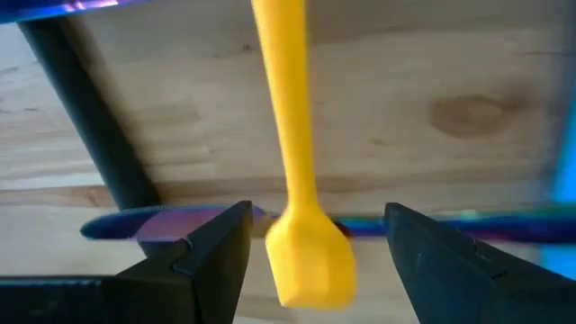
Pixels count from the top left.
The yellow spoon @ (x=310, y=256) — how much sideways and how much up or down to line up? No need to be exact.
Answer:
0 in left and 1 in down should do it.
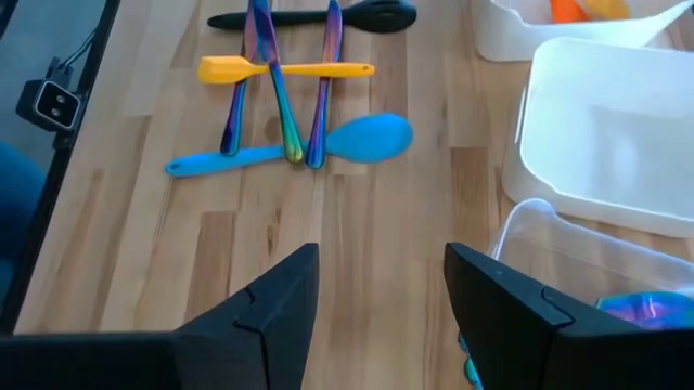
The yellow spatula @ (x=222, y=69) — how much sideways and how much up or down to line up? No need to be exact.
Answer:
6 in left and 2 in up should do it.
